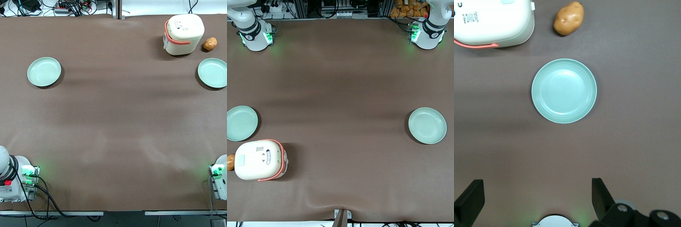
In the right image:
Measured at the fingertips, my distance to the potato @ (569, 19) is 44.9 centimetres.
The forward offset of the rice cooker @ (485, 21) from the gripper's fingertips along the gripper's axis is 24.0 centimetres.
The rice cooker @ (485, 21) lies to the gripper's left.
